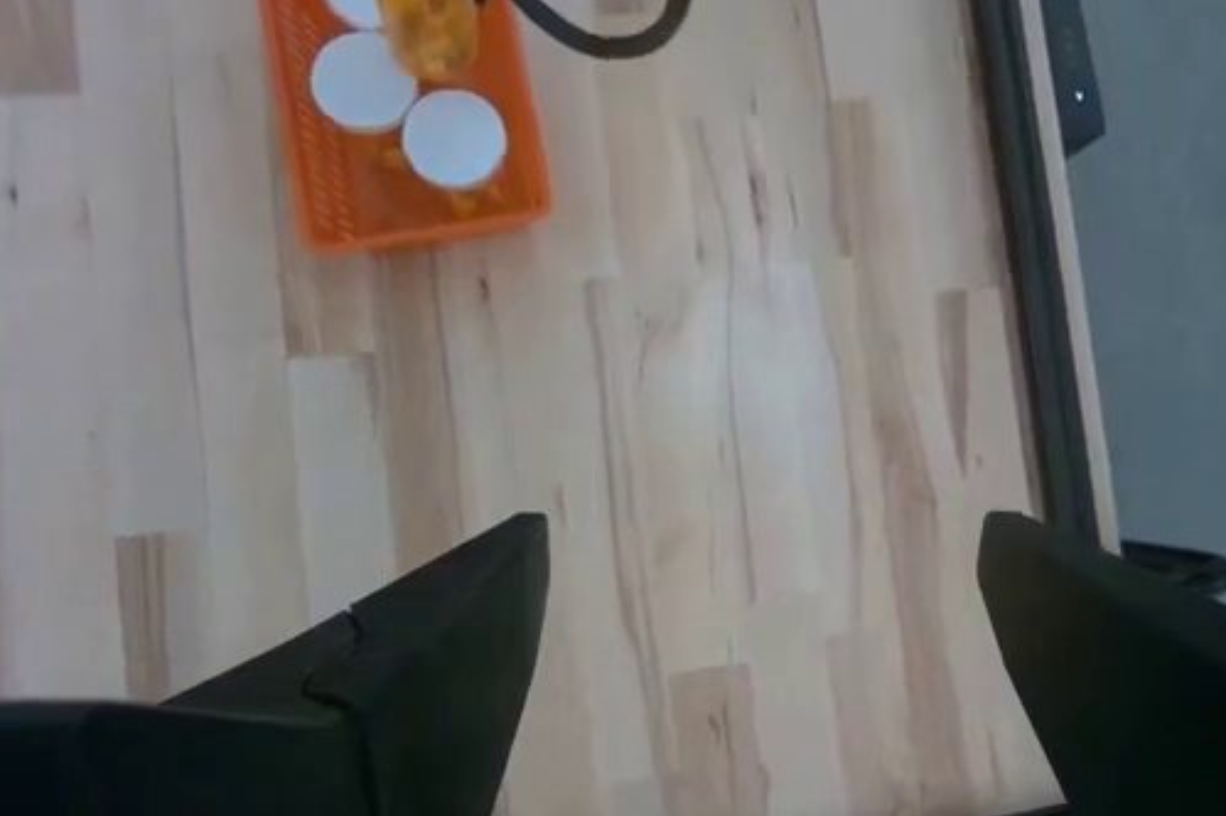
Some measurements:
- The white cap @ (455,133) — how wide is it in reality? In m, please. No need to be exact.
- 0.05m
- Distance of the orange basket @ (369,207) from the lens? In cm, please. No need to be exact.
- 41cm
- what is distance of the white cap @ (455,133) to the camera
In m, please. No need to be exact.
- 0.36m
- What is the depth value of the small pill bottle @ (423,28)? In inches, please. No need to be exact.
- 12in
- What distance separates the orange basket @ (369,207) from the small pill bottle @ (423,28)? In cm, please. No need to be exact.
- 12cm
